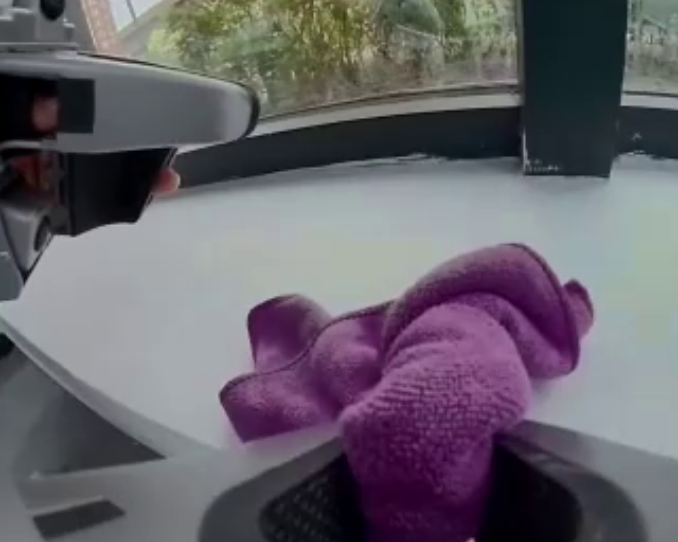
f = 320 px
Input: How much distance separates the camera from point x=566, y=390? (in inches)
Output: Approx. 4.4 inches
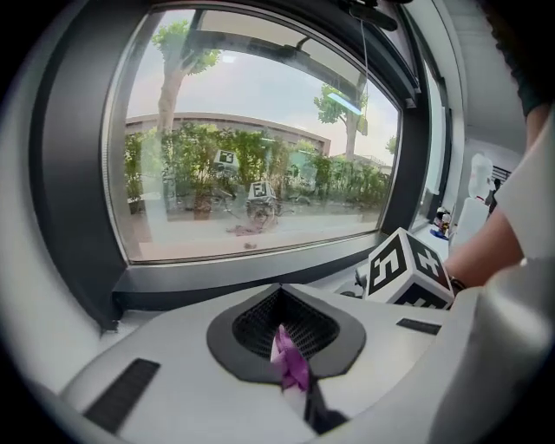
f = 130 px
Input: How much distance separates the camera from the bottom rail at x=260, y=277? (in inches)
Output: Approx. 9.1 inches
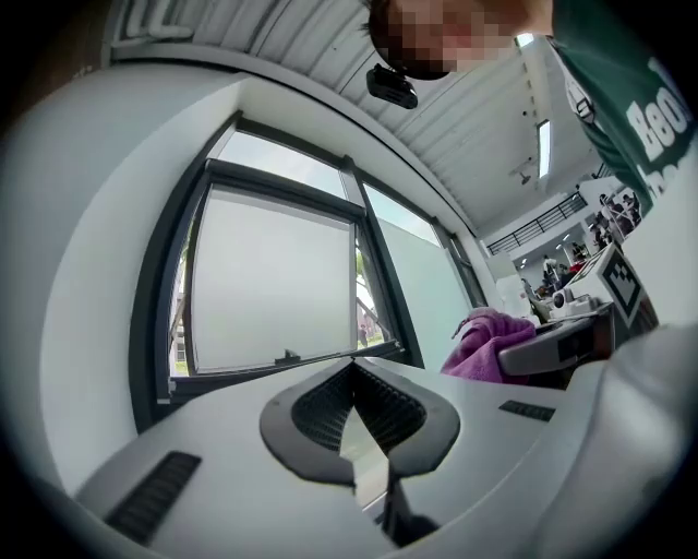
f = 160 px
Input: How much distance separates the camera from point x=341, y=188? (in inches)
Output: Approx. 45.9 inches
